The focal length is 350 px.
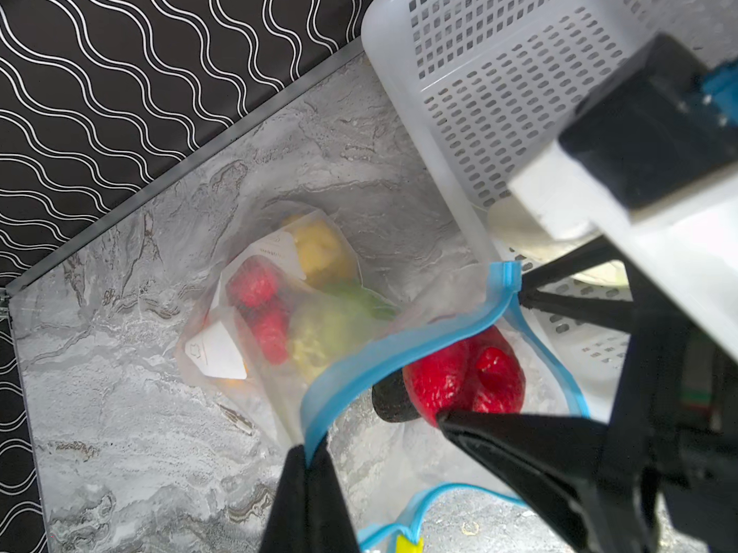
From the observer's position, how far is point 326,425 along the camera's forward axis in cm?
9.2

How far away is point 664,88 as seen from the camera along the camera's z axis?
9.8 cm

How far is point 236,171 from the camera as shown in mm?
417

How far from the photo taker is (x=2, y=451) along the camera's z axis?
0.418 metres

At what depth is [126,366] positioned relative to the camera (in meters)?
0.400

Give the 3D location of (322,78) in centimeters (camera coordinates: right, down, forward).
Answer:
(-6.2, -23.5, 43.7)

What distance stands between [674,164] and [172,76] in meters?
0.434

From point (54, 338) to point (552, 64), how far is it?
0.670m

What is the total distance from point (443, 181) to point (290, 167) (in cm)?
20.9

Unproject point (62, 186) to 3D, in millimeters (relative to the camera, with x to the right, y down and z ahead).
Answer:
(-396, -108, 394)

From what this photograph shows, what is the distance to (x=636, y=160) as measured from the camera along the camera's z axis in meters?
0.105

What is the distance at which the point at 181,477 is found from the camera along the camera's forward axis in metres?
0.370

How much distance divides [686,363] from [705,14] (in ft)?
1.091

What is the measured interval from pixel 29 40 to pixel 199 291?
0.272 m

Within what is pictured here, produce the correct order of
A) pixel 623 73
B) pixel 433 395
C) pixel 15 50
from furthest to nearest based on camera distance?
pixel 15 50 > pixel 433 395 > pixel 623 73

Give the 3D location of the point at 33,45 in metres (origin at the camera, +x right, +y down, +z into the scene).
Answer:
(-0.304, -0.196, 0.268)

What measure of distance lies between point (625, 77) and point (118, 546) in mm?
557

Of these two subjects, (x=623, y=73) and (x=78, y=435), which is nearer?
(x=623, y=73)

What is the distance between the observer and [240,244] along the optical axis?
0.402 m

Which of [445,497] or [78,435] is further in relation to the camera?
[78,435]

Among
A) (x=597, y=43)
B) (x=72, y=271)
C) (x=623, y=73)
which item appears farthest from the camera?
(x=72, y=271)

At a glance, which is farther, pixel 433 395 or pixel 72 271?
pixel 72 271

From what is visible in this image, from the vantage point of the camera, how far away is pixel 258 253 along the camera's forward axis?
1.104 ft
